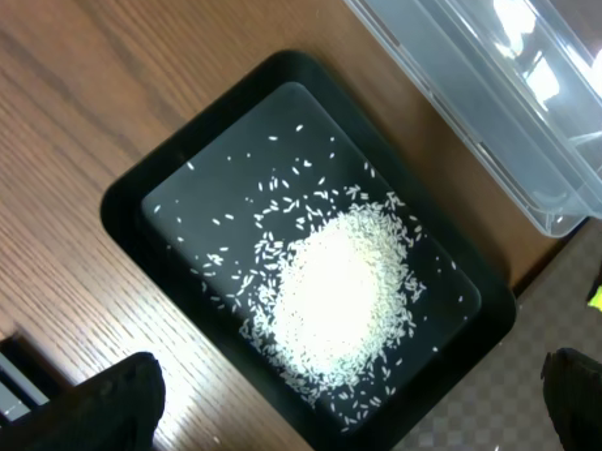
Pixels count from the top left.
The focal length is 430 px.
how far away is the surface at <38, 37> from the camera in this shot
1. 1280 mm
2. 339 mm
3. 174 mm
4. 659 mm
2
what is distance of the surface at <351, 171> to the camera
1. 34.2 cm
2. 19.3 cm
1
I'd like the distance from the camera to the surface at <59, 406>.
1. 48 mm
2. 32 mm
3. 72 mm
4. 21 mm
3
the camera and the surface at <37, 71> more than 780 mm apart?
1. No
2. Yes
1
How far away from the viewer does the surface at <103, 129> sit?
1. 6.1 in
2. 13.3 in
2
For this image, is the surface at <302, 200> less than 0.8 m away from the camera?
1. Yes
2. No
1
